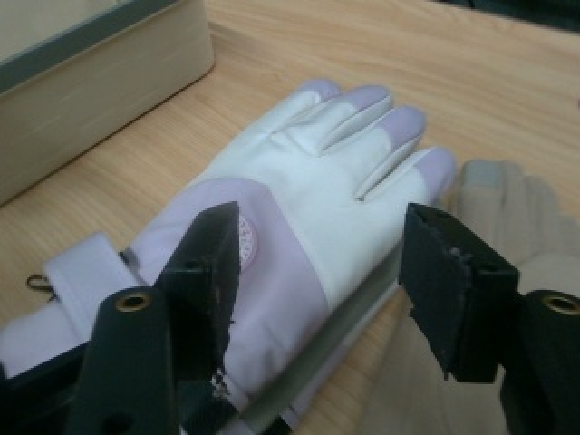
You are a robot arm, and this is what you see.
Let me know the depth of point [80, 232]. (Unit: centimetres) 26.2 cm
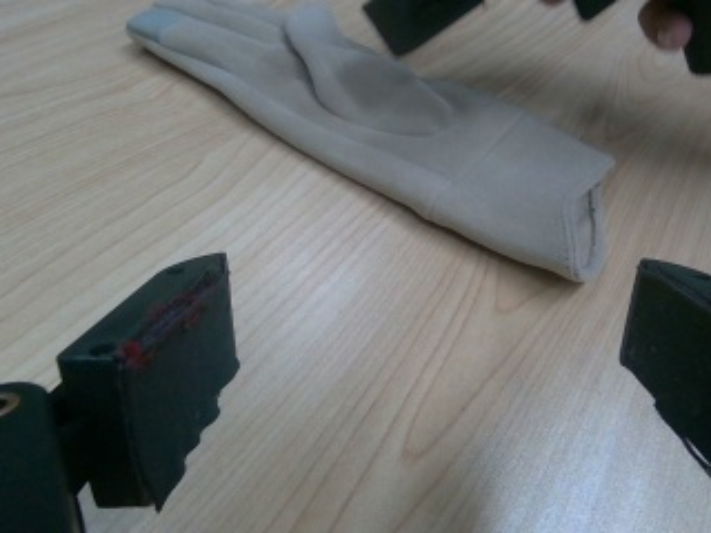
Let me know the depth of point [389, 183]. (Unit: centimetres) 18.8 cm
